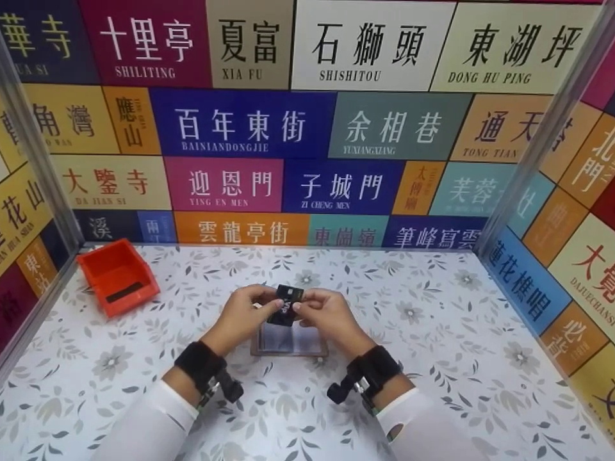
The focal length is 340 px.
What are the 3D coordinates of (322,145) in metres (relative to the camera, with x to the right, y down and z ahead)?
(0.035, -0.210, 0.846)

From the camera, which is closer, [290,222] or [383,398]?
[383,398]

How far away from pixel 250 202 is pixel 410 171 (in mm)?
431

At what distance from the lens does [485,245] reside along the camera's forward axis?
1.071 m

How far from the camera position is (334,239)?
103.1 cm

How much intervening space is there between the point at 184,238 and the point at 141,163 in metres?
0.251

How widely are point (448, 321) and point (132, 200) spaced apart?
2.847 ft

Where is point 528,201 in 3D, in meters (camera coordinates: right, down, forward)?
(0.560, -0.075, 0.941)

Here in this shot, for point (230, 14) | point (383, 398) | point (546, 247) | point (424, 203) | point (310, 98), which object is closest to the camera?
point (383, 398)

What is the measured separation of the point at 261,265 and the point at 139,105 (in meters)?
0.492

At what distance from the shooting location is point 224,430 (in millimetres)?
570

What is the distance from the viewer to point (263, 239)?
39.58 inches

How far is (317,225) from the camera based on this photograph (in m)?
0.998

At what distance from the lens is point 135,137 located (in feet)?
2.568

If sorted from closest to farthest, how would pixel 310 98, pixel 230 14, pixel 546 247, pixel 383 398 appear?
pixel 383 398, pixel 230 14, pixel 310 98, pixel 546 247

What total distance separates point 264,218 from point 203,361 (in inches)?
20.39

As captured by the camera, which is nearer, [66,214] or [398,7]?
[398,7]

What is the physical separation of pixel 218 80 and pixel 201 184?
0.280 metres

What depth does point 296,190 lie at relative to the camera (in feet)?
3.019

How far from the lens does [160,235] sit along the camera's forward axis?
969 millimetres

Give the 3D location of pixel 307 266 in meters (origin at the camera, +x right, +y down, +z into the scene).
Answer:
(-0.001, 0.098, 0.925)

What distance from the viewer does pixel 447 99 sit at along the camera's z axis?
81.2 cm

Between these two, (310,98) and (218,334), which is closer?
(218,334)
